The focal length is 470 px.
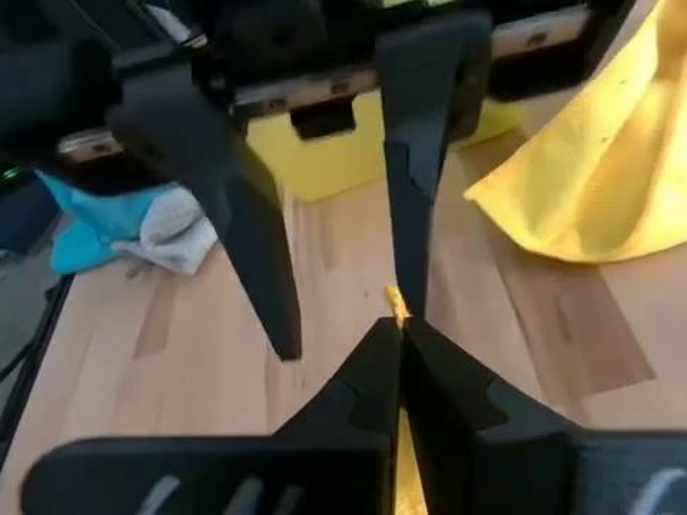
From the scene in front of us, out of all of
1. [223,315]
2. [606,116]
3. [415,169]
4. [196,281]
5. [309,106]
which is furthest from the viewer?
[196,281]

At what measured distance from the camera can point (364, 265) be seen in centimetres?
28.8

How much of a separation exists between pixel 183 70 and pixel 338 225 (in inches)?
7.92

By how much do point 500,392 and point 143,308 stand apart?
1.136 feet

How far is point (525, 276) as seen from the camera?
0.23 meters

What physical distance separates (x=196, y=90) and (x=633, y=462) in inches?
4.92

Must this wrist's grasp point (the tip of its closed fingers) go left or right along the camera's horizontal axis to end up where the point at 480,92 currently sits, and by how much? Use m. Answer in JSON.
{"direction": "right", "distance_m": 0.025}

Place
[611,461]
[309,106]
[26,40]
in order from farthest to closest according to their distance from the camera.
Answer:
1. [26,40]
2. [309,106]
3. [611,461]

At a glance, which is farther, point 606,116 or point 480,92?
point 606,116

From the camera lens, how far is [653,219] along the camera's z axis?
7.99 inches

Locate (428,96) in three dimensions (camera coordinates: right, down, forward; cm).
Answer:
(2.2, -4.1, 11.7)

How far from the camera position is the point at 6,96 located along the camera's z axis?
0.12 m

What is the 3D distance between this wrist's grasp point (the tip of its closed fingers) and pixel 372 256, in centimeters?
18.2

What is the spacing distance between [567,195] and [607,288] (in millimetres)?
50

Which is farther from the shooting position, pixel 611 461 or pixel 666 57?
pixel 666 57

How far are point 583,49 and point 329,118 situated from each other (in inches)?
2.87

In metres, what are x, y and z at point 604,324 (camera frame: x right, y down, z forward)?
(0.118, 0.030, 0.204)

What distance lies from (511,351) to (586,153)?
0.10 metres

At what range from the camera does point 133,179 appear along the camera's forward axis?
158mm

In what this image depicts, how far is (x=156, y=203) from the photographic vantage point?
1.172ft

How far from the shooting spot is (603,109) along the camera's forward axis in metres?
0.22

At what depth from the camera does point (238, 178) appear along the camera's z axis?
0.13 m

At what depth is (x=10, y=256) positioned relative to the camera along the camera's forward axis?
167.0 cm

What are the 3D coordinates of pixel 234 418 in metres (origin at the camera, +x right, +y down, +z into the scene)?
(-0.062, 0.092, 0.267)

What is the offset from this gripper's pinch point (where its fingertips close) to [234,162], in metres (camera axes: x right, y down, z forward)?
(-0.044, -0.045, 0.019)

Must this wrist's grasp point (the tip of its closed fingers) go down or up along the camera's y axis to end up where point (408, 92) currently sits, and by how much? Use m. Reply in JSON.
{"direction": "up", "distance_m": 0.061}

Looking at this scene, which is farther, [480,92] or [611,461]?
[480,92]
